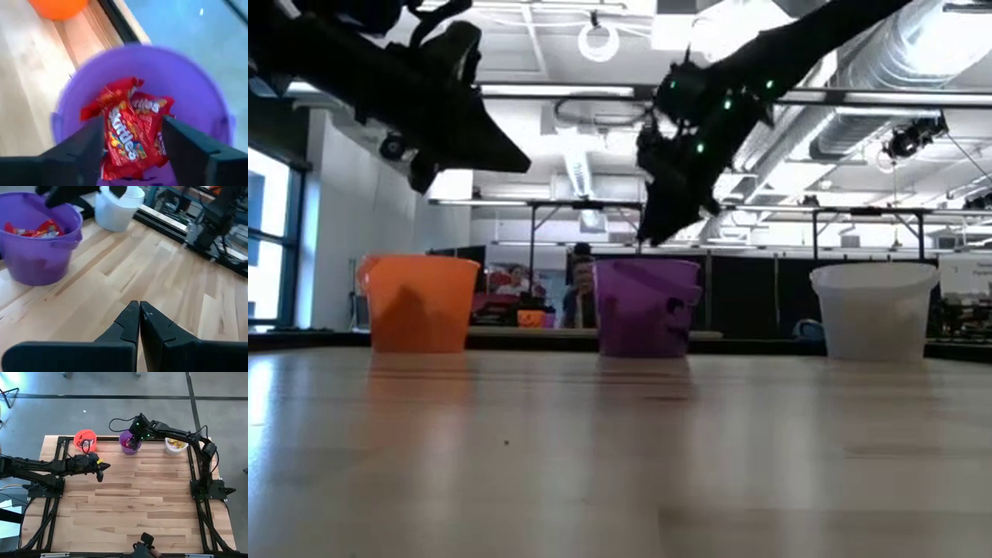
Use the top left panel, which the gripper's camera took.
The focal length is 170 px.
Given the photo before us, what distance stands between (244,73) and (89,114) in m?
1.441

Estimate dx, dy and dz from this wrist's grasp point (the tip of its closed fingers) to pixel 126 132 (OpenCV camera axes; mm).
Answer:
(-5, 16, 40)

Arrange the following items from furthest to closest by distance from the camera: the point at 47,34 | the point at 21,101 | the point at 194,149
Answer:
1. the point at 47,34
2. the point at 21,101
3. the point at 194,149

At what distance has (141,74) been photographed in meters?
0.169

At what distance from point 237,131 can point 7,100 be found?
4.226 feet

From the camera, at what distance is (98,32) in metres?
0.301

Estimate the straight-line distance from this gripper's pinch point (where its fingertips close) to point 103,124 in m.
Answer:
0.025

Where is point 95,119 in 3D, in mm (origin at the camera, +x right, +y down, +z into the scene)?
(-16, 15, 95)

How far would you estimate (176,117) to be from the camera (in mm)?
195

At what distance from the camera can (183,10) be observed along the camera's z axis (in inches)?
55.97

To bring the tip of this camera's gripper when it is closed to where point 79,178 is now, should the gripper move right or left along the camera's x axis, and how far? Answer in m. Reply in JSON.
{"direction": "left", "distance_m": 0.023}

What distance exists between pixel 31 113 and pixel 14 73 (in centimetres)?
7.7

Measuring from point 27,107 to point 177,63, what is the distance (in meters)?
0.225

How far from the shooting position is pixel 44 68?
0.274 meters

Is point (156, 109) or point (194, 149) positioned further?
point (156, 109)

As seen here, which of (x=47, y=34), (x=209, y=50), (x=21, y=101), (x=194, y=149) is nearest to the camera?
(x=194, y=149)

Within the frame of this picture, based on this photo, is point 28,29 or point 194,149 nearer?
point 194,149

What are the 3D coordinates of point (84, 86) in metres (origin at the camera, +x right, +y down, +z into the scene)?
(-0.035, -0.006, 0.147)

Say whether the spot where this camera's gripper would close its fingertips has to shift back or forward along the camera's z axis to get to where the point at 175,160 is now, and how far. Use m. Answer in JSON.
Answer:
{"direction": "back", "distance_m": 0.023}

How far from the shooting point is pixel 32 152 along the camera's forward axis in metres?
0.232

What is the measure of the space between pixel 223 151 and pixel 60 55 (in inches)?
10.90

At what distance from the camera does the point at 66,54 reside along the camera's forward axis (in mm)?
284

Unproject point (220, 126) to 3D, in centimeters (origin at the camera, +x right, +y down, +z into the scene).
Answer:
(8.8, 3.1, 15.5)

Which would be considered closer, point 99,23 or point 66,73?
point 66,73

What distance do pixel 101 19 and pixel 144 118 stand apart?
229 mm

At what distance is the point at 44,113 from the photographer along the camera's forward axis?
25.0 cm

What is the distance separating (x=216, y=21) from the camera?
1396 mm
